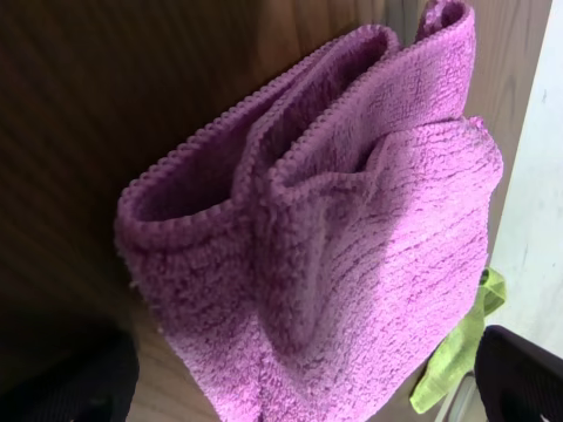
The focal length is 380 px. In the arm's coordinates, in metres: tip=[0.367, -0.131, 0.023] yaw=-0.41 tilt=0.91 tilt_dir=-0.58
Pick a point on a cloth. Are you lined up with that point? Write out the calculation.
Cloth: pixel (330, 235)
Going straight down, the gripper lands at: (293, 346)
Offset right in the picture: about 0.017 m
Offset up in the picture: about 0.024 m
Picture right, in the arm's axes = (cos(yaw), sin(yaw)) = (cos(-0.41), sin(-0.41)) = (0.917, -0.399)
Picture up, in the arm's axes = (-sin(yaw), cos(yaw)) = (0.399, 0.917)
Move = offset right * picture right + offset up * picture up = 0.017 * (0.917, -0.399) + 0.024 * (0.399, 0.917) = (0.025, 0.015) m
New position = tip + move = (0.367, -0.131) + (0.025, 0.015) = (0.392, -0.116) m
Length of the move = sqrt(0.025^2 + 0.015^2) = 0.029 m
Lined up (within 0.02 m)? 0.029 >= 0.02, so no
